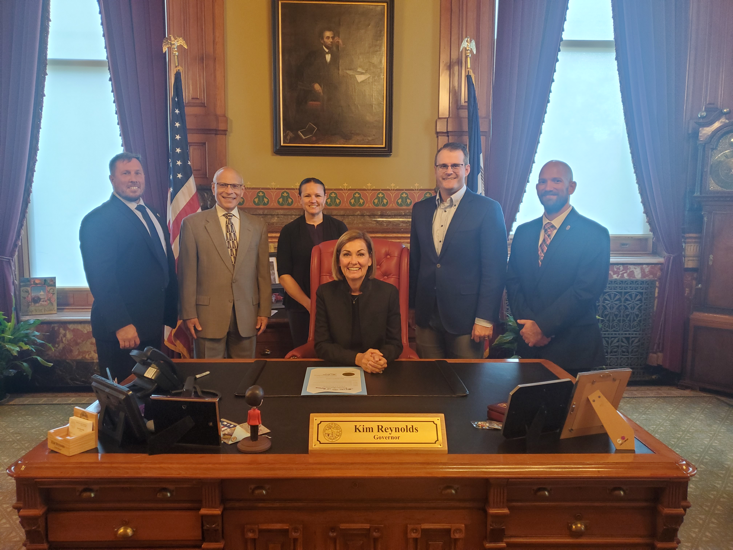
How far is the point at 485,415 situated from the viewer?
163 cm

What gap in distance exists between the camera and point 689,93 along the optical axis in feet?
14.8

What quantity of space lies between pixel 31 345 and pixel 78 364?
1.29 ft

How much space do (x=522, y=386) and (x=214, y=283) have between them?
2080 millimetres

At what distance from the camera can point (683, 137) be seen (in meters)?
4.53

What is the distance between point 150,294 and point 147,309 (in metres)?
0.09

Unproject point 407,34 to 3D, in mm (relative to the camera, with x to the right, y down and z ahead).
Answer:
(379, -2202, 4473)

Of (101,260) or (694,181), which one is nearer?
(101,260)

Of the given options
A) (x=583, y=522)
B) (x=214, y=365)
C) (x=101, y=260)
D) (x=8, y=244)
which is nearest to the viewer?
(x=583, y=522)

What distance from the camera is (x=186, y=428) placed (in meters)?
1.38

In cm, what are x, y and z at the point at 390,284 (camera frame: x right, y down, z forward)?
(12, 5, 255)

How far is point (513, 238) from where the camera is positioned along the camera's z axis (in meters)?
2.88

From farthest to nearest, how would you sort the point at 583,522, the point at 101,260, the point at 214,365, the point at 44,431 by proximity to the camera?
the point at 44,431, the point at 101,260, the point at 214,365, the point at 583,522

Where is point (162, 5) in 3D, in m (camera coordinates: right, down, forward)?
(-1.78, -2.36, 4.27)

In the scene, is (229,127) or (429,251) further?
(229,127)

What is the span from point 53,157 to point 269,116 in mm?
2070

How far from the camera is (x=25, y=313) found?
4.40 meters

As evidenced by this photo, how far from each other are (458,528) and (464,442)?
0.75 feet

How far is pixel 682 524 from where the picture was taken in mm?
2365

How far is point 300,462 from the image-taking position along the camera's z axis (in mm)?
1309

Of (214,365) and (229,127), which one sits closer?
(214,365)

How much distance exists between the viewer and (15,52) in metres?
4.13

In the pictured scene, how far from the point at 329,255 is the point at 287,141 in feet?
6.42
